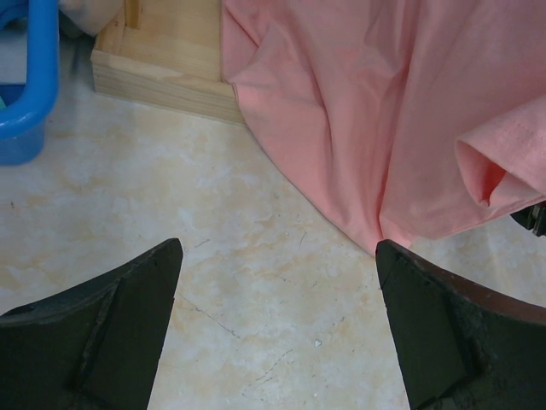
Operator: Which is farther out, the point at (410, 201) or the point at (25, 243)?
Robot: the point at (410, 201)
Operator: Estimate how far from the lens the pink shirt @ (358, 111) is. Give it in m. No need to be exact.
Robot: around 0.41 m
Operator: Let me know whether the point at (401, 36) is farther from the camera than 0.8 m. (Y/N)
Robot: N
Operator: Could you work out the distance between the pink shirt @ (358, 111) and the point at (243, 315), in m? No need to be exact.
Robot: around 0.28 m
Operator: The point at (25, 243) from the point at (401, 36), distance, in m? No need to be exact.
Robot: around 0.46 m
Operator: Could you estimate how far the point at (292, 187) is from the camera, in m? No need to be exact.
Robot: around 0.42 m
